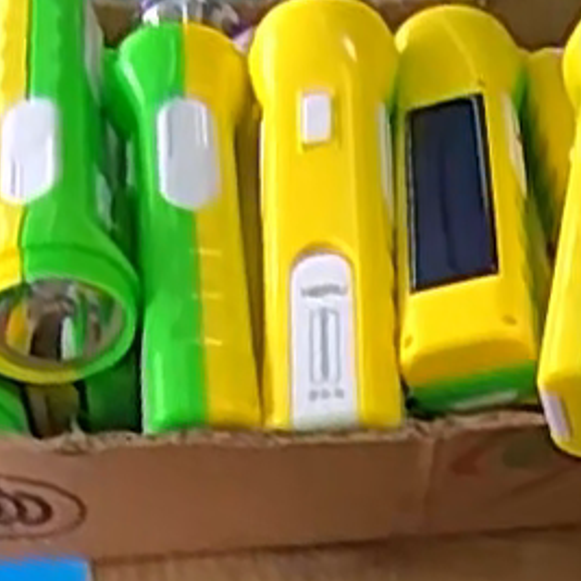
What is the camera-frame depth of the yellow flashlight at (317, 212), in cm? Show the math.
Opposite edges: (320, 0), (331, 428)
Real size across the line of sight ~ 14.4 cm
Apparent size = sqrt((331 - 320)**2 + (428 - 0)**2) = 428 px
Focal length ~ 1420 px
Depth = focal length * real size / apparent size = 1420 * 14.4 / 428 = 47.8 cm
